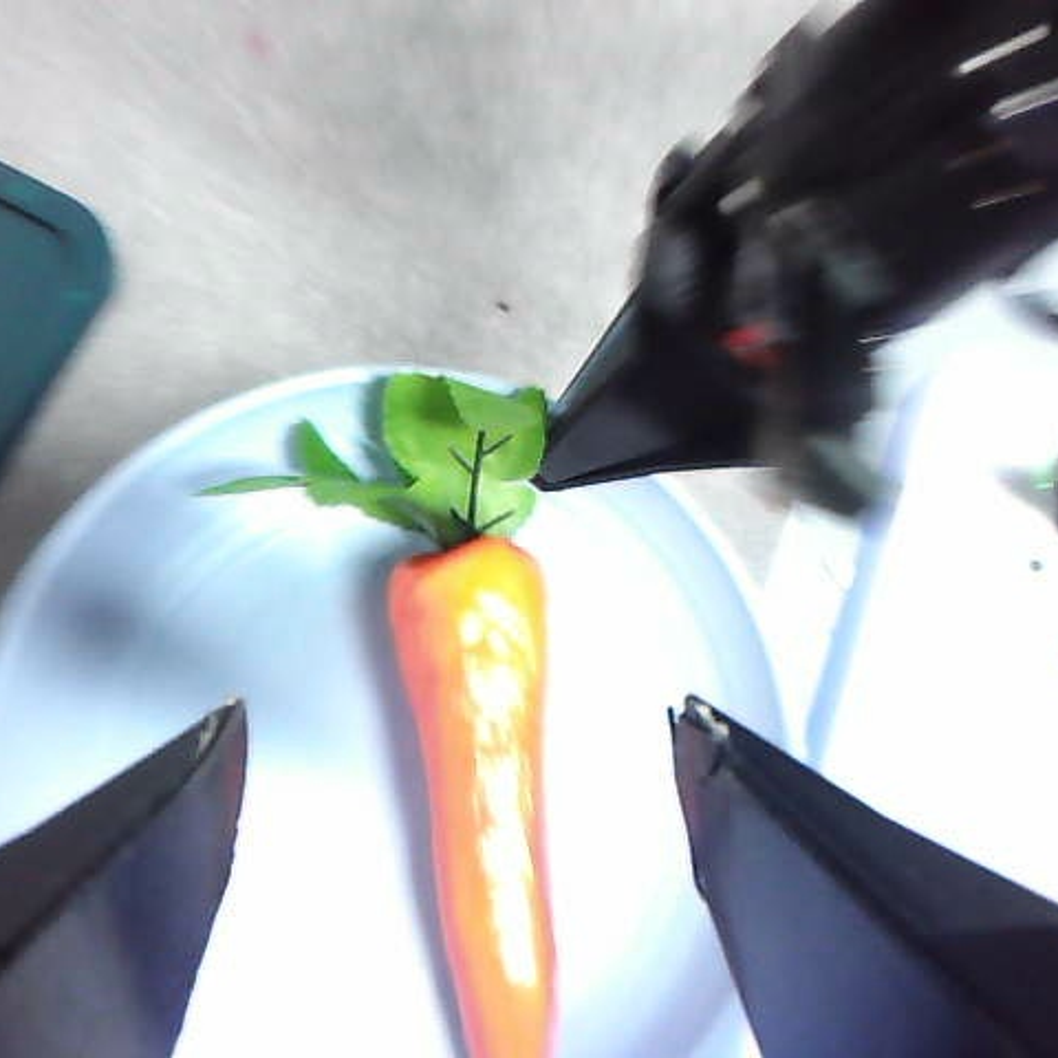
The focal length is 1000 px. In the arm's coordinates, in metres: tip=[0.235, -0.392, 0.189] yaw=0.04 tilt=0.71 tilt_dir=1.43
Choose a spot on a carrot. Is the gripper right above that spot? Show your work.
Carrot: at (481, 816)
Going straight down, the gripper lands at: (374, 817)
Offset right in the image ≈ 0.026 m
Offset up in the image ≈ -0.002 m
Image right, in the arm's axes = (cos(yaw), sin(yaw)) = (cos(0.04), sin(0.04)) = (0.999, 0.040)
Image up, in the arm's axes = (-sin(yaw), cos(yaw)) = (-0.040, 0.999)
Move = offset right × image right + offset up × image up = 0.026 × (0.999, 0.040) + (-0.002) × (-0.040, 0.999) = (0.026, -0.001) m
New position = tip + move = (0.235, -0.392) + (0.026, -0.001) = (0.261, -0.393) m
Length of the move = √(0.026² + (-0.001)²) = 0.026 m
Lined up (within 0.02 m)? 0.026 ≥ 0.02, so no
